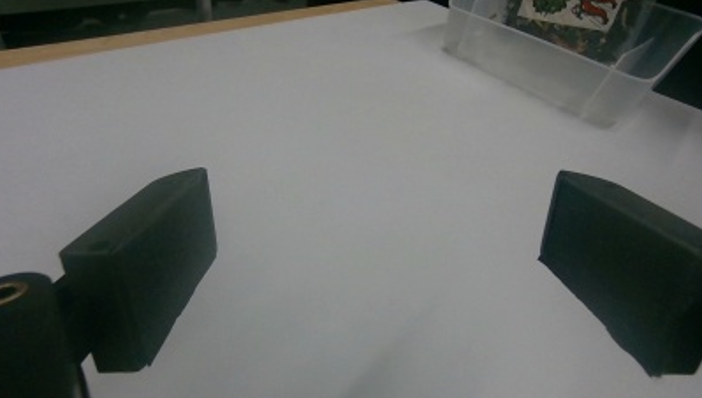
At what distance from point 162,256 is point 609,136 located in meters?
0.42

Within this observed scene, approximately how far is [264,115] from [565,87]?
0.30m

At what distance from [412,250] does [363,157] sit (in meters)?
0.09

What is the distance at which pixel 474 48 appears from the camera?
0.43 meters

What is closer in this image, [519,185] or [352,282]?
[352,282]

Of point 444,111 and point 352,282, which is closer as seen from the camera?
point 352,282

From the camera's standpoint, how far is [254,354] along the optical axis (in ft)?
0.52

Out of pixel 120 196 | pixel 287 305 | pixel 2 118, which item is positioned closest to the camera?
pixel 287 305

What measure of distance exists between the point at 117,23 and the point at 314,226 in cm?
202.2

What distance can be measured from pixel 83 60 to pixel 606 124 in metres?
0.47

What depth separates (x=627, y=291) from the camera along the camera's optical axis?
66 mm

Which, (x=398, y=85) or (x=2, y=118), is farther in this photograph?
(x=398, y=85)

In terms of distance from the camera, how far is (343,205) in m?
0.23

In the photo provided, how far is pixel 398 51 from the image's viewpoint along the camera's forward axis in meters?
0.44

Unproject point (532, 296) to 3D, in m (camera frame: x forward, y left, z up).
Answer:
(0.203, -0.097, -0.053)

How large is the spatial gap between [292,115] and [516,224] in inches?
7.14

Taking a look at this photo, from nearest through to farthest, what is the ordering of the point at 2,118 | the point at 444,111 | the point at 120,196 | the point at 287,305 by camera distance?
1. the point at 287,305
2. the point at 120,196
3. the point at 2,118
4. the point at 444,111

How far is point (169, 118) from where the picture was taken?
0.27m

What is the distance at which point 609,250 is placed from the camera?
68 mm

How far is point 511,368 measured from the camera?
0.17 m

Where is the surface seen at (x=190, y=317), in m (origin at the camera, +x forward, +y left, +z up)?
(0.165, 0.069, -0.052)

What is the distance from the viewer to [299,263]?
19.6cm

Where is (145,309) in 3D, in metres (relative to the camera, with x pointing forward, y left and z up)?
(0.067, 0.036, -0.019)
